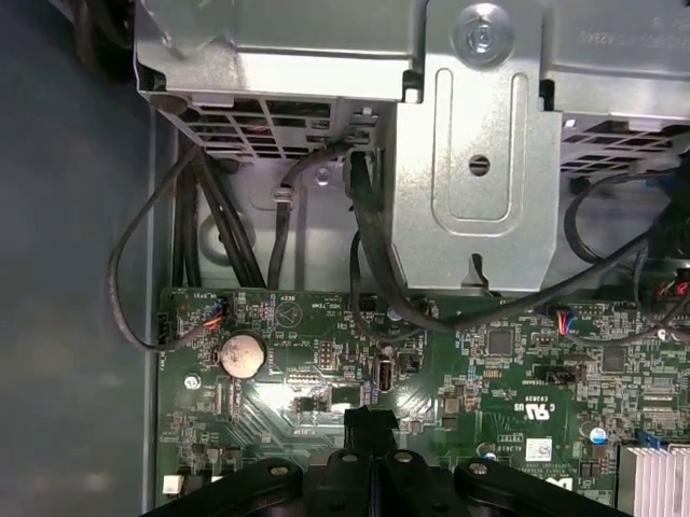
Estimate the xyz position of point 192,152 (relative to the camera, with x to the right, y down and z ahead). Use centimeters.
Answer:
(-6.6, -4.8, 18.4)

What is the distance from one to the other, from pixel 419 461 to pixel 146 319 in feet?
0.451

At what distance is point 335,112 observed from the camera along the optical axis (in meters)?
0.136

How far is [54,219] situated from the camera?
122mm

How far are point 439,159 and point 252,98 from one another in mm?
58

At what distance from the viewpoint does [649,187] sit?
8.76 inches

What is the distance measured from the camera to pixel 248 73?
0.121 m

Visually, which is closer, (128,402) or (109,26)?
(109,26)

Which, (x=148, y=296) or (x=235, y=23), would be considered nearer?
(x=235, y=23)

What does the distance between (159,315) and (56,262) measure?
7.2cm

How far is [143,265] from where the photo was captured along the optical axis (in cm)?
18.6

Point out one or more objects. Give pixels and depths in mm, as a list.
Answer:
- metal drive cage [474,162]: 124 mm

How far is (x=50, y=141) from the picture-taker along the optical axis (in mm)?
119

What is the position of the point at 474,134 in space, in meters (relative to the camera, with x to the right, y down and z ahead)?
(0.037, -0.037, 0.122)

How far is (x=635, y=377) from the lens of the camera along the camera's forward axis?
0.212 m

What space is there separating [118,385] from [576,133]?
194 mm

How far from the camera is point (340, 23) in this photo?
0.394 feet

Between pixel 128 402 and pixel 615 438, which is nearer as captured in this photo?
pixel 128 402
